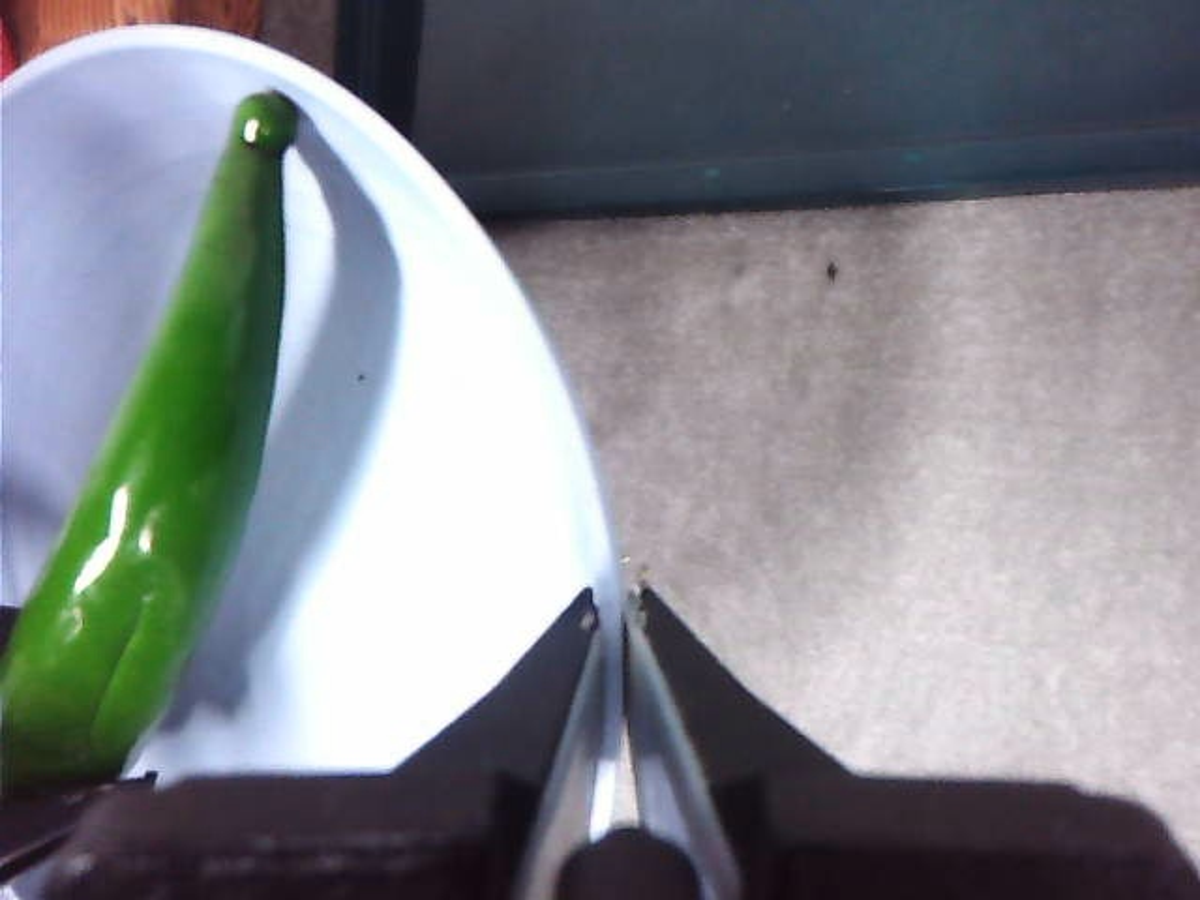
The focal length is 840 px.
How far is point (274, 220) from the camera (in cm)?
14.7
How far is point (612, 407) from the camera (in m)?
0.238
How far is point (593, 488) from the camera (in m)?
0.120
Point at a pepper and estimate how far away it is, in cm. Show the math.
Pixel: (171, 471)
Edge pixels: (41, 784), (282, 222)
Apparent size = √((282 - 41)² + (784 - 222)²) = 611 px
Actual size ≈ 11.3 cm
Distance = focal length × actual size / apparent size = 840 × 11.3 / 611 = 15.5 cm
